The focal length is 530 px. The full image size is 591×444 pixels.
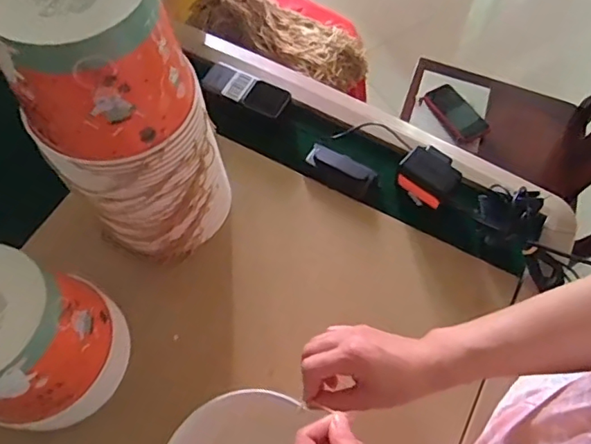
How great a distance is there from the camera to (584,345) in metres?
0.42

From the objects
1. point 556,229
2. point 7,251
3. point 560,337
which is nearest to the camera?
point 560,337

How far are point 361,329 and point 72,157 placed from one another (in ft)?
0.99

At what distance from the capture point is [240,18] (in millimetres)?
1022

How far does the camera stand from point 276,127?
30.36 inches

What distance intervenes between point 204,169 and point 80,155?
0.13m

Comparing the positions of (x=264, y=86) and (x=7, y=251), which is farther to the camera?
(x=264, y=86)

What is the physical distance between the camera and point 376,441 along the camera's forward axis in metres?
0.64

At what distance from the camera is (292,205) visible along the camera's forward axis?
75.1cm

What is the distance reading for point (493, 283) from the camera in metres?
0.69

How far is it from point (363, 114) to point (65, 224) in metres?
0.46

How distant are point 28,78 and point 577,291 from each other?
0.48 meters

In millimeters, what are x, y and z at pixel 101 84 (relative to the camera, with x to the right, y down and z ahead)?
(-151, -108, 425)

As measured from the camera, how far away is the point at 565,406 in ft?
1.22

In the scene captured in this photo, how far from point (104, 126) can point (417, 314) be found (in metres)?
0.44

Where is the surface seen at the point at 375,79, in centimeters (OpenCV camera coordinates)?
(26.9, -47.8, 173.4)

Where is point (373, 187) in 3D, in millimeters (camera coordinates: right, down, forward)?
(113, -49, 745)

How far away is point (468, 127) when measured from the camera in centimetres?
117.3

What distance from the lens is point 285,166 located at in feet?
2.51

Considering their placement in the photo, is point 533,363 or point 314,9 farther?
point 314,9

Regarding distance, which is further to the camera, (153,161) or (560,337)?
(153,161)

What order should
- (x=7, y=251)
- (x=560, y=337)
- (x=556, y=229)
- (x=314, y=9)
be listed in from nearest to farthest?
1. (x=560, y=337)
2. (x=7, y=251)
3. (x=556, y=229)
4. (x=314, y=9)

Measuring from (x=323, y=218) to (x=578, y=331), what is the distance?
38.9 centimetres
